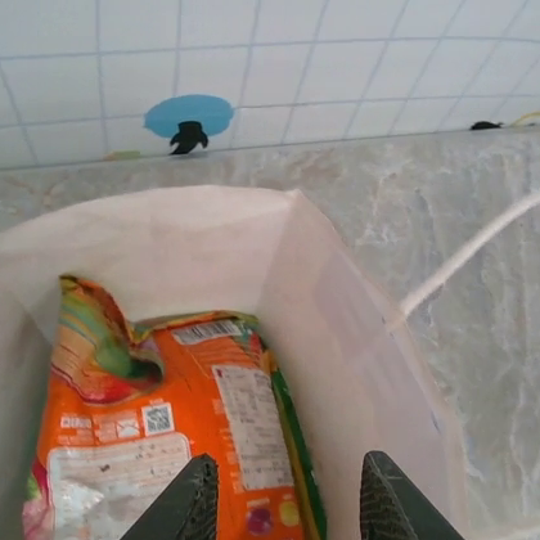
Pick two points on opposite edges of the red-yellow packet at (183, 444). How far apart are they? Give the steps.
Actual span ~ 11.1 cm
Edges: (37, 444), (284, 444)
Span in the image = 284 - 37 = 247 px
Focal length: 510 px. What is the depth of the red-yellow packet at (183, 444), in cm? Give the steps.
Distance from the camera = focal length * actual span / span in the image = 510 * 11.1 / 247 = 22.9 cm
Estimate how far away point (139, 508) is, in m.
0.191
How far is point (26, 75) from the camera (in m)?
0.414
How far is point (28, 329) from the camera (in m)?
0.218
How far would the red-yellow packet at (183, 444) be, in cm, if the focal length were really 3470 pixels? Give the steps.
Distance from the camera = focal length * actual span / span in the image = 3470 * 11.1 / 247 = 155.9 cm
